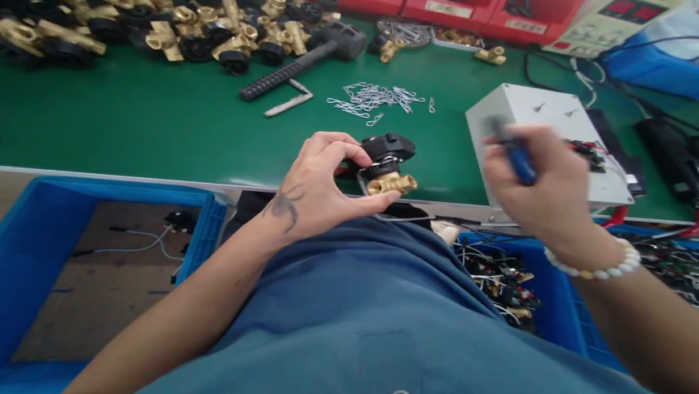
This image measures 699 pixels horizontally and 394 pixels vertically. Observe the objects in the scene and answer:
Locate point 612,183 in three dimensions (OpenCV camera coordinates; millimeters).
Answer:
(287, -21, 289)

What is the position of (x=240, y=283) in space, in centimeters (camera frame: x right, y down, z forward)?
(-8.7, 8.9, 21.3)

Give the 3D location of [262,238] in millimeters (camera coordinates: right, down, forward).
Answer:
(-67, 41, 201)

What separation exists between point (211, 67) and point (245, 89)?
7.6cm

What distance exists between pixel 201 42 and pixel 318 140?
0.819 ft

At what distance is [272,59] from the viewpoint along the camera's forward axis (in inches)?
12.30

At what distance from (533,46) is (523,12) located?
87 millimetres

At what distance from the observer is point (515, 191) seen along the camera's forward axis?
19.2 cm

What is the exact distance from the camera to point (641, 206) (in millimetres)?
467

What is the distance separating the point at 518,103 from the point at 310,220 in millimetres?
311

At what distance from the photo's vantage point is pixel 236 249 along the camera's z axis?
203 millimetres

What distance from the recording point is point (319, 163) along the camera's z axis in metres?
0.202

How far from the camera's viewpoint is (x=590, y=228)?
0.646 feet

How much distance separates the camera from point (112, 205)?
0.817 meters

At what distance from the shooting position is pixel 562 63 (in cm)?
48.9

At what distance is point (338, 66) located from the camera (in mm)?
347
